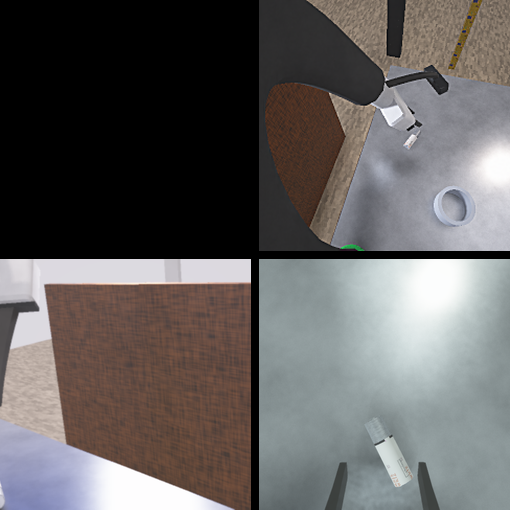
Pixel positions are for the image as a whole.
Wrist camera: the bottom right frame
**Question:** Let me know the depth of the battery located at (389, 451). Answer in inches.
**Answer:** 8.7 inches

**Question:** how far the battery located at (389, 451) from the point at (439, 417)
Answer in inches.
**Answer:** 2.7 inches

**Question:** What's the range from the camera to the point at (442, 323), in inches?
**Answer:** 10.5 inches

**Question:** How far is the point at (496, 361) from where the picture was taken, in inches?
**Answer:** 10.2 inches

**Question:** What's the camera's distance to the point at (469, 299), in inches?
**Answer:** 10.7 inches

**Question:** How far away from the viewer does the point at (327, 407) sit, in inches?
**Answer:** 9.8 inches

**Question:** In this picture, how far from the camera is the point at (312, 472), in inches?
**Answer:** 9.4 inches

